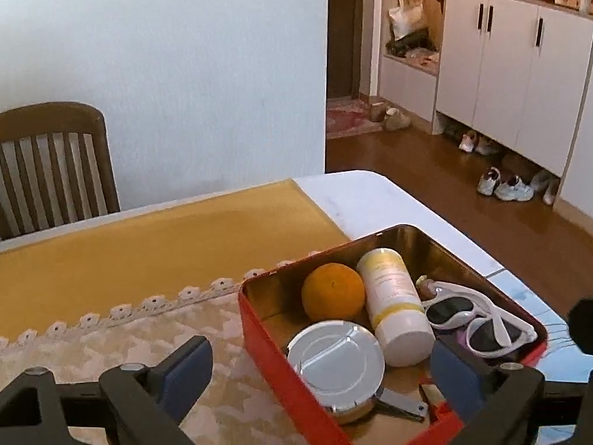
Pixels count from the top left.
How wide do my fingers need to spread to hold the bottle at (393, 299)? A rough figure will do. 4 cm.
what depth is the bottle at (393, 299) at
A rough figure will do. 34 cm.
